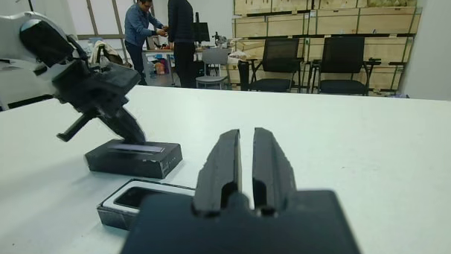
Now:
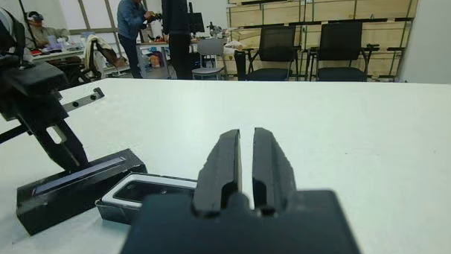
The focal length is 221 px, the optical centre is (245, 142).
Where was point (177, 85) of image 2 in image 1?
[181, 92]
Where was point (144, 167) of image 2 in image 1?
[145, 173]
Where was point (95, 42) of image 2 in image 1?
[102, 47]
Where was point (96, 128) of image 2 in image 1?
[100, 133]
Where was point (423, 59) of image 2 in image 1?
[424, 75]
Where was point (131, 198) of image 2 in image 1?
[131, 204]
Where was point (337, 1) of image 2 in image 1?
[340, 16]
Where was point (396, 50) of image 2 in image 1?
[397, 64]
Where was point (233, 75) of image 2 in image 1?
[236, 84]
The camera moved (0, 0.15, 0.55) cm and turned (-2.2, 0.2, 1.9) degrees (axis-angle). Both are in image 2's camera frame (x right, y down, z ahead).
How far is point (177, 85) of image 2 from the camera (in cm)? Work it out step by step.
Match in image 1: (181, 92)
Lens distortion: small
Corrected for the turn = (181, 92) rotated by (2.2, -0.2, -1.9) degrees = (178, 85)
Shift in x = 178 - 177 = 1 px, too small to triangulate
Depth by eye ≈ 71.3 cm
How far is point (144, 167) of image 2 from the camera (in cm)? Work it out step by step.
Match in image 1: (145, 173)
Lens distortion: small
Corrected for the turn = (145, 173) rotated by (2.2, -0.2, -1.9) degrees = (146, 168)
Shift in x = 146 - 144 = 2 px, too small to triangulate
Depth by eye ≈ 27.8 cm
